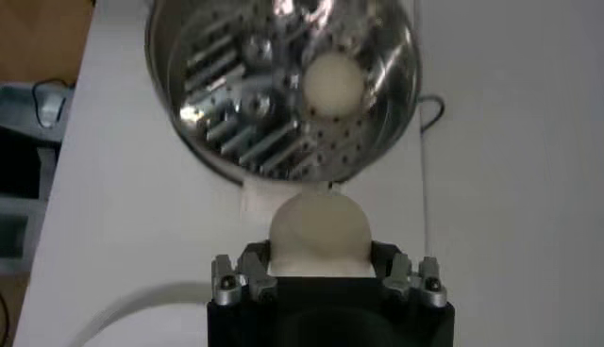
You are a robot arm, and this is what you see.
- Are the camera and the surface at (420, 109) separated by more than 28cm?
- Yes.
- In terms of distance to the camera, which is greater: the surface at (101, 281) or the surface at (529, 277)?
- That would be the surface at (529, 277).
- Which one is closer up, the surface at (409, 130) or the surface at (111, 121)?
- The surface at (111, 121), I think.
- When you look at this picture and think about how far things are from the camera, which would you say is nearer, the surface at (362, 230) or the surface at (524, 153)?
- The closer one is the surface at (362, 230).
- What's the straight distance from the surface at (101, 281) over to the surface at (529, 277)?
- They're about 72.5cm apart.
